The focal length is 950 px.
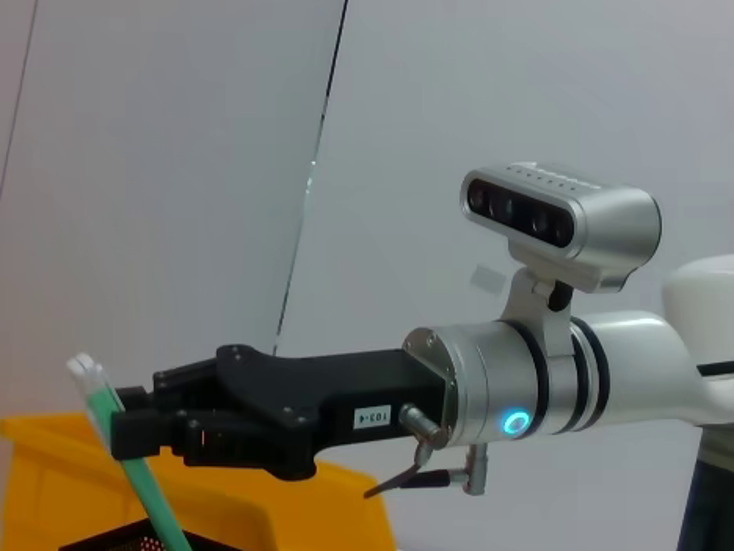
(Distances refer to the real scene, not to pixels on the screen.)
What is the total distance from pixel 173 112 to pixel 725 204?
1.537 feet

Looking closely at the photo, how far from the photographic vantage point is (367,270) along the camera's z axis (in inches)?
36.65

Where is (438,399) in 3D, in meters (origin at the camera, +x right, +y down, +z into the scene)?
(0.032, 0.056, 0.431)

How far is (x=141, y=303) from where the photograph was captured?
0.738 m

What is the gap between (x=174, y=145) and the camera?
0.741 meters

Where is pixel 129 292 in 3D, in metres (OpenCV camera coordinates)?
(-0.181, 0.013, 0.720)

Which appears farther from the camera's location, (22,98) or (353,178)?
(353,178)

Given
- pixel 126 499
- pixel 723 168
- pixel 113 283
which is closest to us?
pixel 126 499

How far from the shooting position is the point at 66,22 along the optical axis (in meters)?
0.612

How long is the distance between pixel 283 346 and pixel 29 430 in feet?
1.436

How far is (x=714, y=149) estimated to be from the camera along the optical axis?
84.1cm

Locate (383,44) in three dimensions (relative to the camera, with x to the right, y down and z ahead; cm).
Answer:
(1.6, -22.4, 93.9)

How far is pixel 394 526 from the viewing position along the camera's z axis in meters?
0.909

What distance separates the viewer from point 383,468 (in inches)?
36.04

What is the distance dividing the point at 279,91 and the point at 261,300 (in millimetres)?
197

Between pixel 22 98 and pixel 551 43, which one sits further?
pixel 551 43

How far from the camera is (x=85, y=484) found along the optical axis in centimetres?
52.0

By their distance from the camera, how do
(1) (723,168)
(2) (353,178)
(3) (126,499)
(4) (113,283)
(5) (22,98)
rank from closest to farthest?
(3) (126,499) → (5) (22,98) → (4) (113,283) → (1) (723,168) → (2) (353,178)

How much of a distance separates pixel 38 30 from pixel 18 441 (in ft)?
0.829

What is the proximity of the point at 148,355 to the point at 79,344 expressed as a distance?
3.48 inches

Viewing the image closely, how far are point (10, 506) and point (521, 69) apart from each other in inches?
23.24

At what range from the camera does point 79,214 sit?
65.3 centimetres
